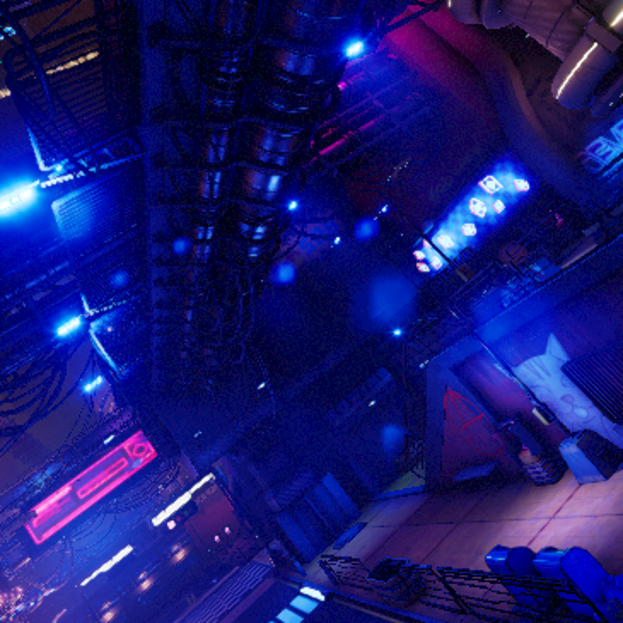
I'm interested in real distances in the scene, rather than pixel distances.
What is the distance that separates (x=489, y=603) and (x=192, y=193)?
1215cm

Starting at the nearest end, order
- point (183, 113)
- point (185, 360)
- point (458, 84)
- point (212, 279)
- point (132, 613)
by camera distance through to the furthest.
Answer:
point (183, 113) < point (212, 279) < point (185, 360) < point (458, 84) < point (132, 613)

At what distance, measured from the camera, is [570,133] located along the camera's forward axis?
90.9 feet

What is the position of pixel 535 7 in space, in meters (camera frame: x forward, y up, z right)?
(17.06, 9.32, 6.67)

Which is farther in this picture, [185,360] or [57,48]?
[185,360]

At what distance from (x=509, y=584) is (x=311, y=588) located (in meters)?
16.6

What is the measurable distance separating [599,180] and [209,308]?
62.1 ft

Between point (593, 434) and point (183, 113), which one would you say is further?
point (593, 434)

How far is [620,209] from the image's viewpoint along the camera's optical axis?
41.3 ft

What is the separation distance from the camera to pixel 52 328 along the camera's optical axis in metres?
20.3

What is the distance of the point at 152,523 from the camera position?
3415cm

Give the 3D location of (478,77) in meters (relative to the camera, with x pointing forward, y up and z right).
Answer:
(30.80, 13.02, 8.99)

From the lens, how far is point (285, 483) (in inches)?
1283

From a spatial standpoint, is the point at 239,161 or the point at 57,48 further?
the point at 239,161

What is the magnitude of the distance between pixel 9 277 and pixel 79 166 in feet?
54.3

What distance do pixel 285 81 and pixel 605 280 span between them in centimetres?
873

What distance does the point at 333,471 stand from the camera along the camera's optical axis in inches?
1363

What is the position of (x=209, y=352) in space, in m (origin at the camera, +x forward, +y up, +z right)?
(25.31, -1.83, -4.90)

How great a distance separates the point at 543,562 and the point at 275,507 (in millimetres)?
23563

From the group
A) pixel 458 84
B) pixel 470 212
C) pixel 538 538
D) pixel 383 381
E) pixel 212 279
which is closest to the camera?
pixel 538 538

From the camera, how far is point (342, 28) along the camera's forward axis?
9.05m

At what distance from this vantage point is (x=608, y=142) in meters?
28.0

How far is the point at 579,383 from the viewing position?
15607mm
